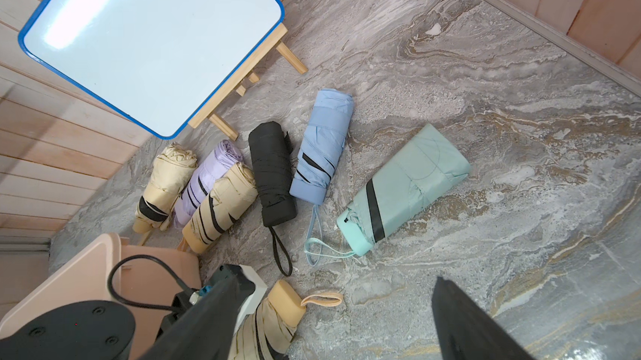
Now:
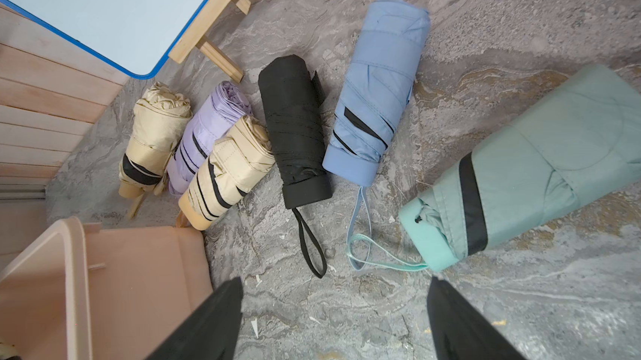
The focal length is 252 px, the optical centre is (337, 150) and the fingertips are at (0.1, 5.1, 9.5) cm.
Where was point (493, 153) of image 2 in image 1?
[382, 173]
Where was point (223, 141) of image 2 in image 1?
[221, 180]
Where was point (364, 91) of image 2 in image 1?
[314, 142]
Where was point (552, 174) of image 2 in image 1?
[410, 182]
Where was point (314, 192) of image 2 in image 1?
[283, 211]
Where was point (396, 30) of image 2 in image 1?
[332, 106]
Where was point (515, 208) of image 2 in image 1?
[394, 205]
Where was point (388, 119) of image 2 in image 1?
[329, 159]
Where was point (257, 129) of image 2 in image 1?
[246, 171]
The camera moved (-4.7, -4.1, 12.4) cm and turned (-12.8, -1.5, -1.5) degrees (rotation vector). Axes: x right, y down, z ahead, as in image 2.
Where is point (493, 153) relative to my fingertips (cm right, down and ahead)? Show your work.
Match in image 1: (382, 173)
Lens distortion: small
With the camera's turn undone = (382, 173) rotated by (12.8, 1.5, 1.5) degrees = (389, 118)
Shift in x = 389 - 493 = -104 px
Pixels from centre = 389 - 337 = 52 px
Depth = (focal length · move right - pixels from centre · move ahead) / shift = (252 · (-4.7) - 52 · 12.4) / (-104) = (-1184.4 - 644.8) / (-104) = -1829.2 / (-104) = 17.6 cm
Right of the camera = (x - centre x) · depth / focal length = (493 - 337) · 17.6 / 252 = 10.9 cm
Down from the camera = (y - centre y) · depth / focal length = (153 - 150) · 17.6 / 252 = 0.2 cm
From the fingertips = (right, down, depth) - fingertips = (10.9, 0.2, 17.6) - (0.1, 5.1, 9.5) = (10.8, -4.9, 8.1) cm
Between the fingers? no
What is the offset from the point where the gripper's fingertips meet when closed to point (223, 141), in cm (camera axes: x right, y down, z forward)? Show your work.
Match in image 1: (221, 180)
Lens distortion: small, but non-square pixels can throw off triangulation
Estimated depth ≈ 28.5 cm
Right of the camera = (x - centre x) · depth / focal length = (223 - 337) · 28.5 / 252 = -12.9 cm
Down from the camera = (y - centre y) · depth / focal length = (141 - 150) · 28.5 / 252 = -1.0 cm
From the fingertips = (right, down, depth) - fingertips = (-12.9, -1.0, 28.5) - (0.1, 5.1, 9.5) = (-13.0, -6.1, 19.0) cm
Between the fingers? no
